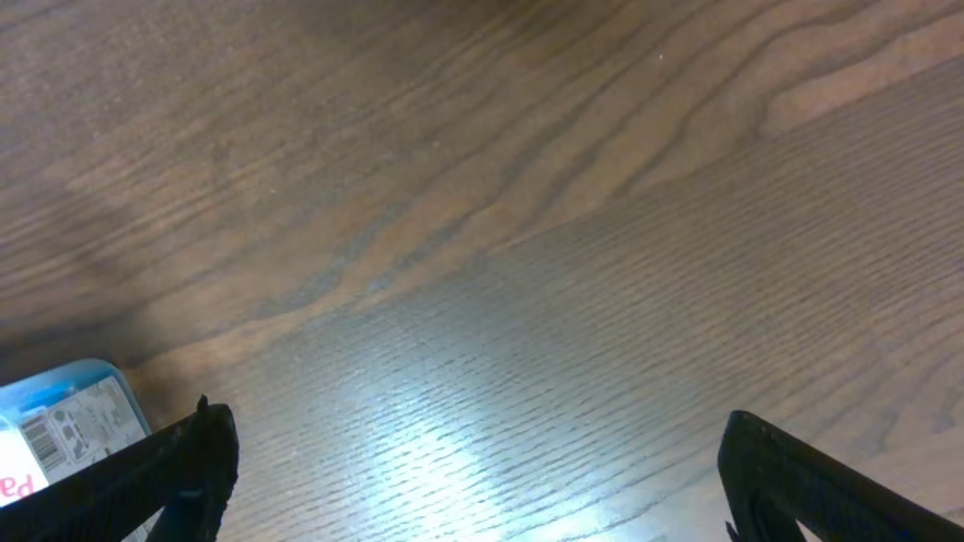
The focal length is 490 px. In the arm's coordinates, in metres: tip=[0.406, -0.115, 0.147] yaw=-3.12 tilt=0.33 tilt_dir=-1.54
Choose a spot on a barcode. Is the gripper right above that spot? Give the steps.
Barcode: at (35, 429)
Going straight down, the gripper lands at: (480, 306)
Error right in the picture ≈ -0.190 m
Error up in the picture ≈ -0.045 m
Picture right, in the arm's axes = (cos(yaw), sin(yaw)) = (cos(-3.12), sin(-3.12)) = (-1.000, -0.022)
Picture up, in the arm's axes = (-sin(yaw), cos(yaw)) = (0.022, -1.000)
Move = error right · picture right + error up · picture up = -0.190 · (-1.000, -0.022) + (-0.045) · (0.022, -1.000) = (0.189, 0.049) m
Target = tip + move = (0.406, -0.115) + (0.189, 0.049) = (0.595, -0.066) m
Distance to move = √(0.189² + 0.049²) = 0.195 m
Lined up (within 0.02 m)? 0.195 ≥ 0.02, so no
